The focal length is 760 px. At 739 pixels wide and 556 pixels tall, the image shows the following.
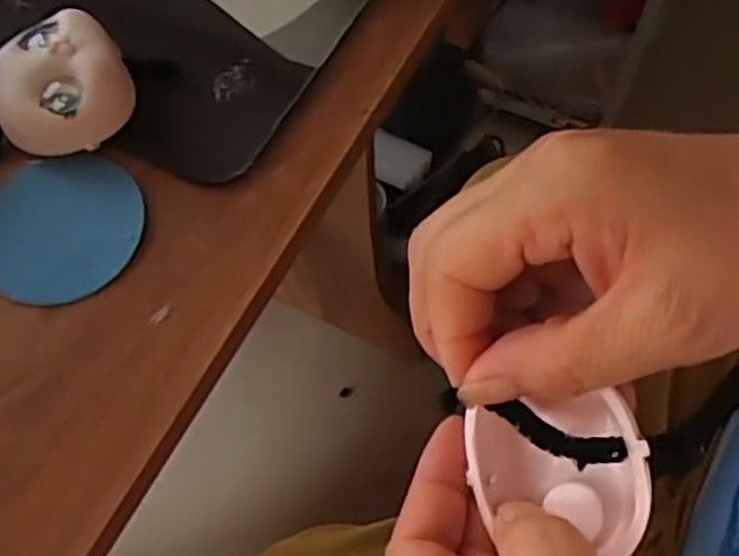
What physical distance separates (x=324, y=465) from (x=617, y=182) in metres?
0.84

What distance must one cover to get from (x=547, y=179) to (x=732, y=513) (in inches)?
8.43

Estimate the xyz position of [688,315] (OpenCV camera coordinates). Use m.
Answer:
(0.076, 0.009, 0.183)

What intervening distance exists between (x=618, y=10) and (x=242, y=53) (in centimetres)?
77.7

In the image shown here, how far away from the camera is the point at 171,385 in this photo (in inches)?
9.30

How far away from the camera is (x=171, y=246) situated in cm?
25.7

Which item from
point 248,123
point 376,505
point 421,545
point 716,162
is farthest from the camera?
point 376,505

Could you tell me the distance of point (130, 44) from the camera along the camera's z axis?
0.941 feet

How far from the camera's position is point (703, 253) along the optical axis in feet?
0.60

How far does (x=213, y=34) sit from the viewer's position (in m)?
0.29

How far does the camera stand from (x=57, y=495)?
0.22 metres

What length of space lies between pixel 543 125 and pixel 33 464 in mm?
970

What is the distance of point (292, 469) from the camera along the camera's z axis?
95.2 cm

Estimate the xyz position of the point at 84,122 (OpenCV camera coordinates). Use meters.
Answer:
(-0.097, -0.053, 0.258)

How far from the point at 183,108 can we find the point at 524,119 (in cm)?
88.4

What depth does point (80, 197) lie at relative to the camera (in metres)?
0.26

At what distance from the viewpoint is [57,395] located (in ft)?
0.78

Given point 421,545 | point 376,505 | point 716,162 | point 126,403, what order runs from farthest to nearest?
point 376,505, point 126,403, point 421,545, point 716,162

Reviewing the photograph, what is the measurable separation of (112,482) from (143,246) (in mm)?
79

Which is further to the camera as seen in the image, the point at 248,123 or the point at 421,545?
the point at 248,123

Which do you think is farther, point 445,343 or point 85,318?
point 85,318

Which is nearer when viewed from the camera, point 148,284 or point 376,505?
point 148,284

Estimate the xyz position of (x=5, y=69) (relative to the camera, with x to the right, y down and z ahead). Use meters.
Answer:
(-0.128, -0.073, 0.266)
